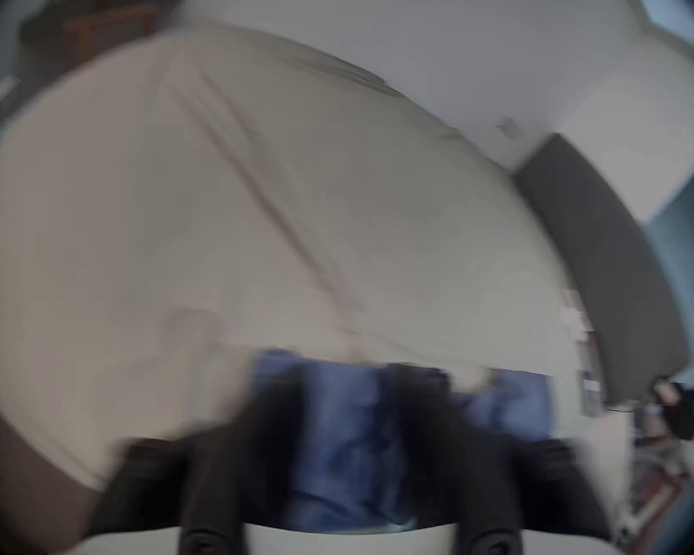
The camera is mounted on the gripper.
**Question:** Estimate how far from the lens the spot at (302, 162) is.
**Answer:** Around 35.0 cm.

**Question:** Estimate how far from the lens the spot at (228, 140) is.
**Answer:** Around 29.7 cm.

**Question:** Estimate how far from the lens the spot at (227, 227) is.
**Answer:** Around 23.8 cm.

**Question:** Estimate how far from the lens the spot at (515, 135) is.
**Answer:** Around 105.6 cm.

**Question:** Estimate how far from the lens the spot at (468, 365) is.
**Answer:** Around 29.8 cm.

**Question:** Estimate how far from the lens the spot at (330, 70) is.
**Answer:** Around 75.4 cm.

